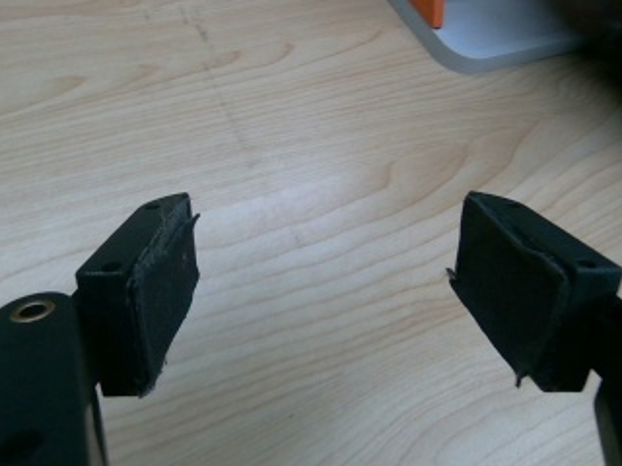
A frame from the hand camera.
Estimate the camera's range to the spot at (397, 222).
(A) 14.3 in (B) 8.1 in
(B) 8.1 in
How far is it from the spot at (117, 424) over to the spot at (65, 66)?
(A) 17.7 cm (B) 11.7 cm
(A) 17.7 cm
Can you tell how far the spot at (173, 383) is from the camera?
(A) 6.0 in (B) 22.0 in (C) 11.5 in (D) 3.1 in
(A) 6.0 in
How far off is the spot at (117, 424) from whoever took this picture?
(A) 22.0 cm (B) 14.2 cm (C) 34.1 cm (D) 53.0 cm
(B) 14.2 cm
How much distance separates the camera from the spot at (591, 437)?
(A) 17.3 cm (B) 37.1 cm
(A) 17.3 cm
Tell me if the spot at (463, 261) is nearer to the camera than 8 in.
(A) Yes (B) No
(A) Yes
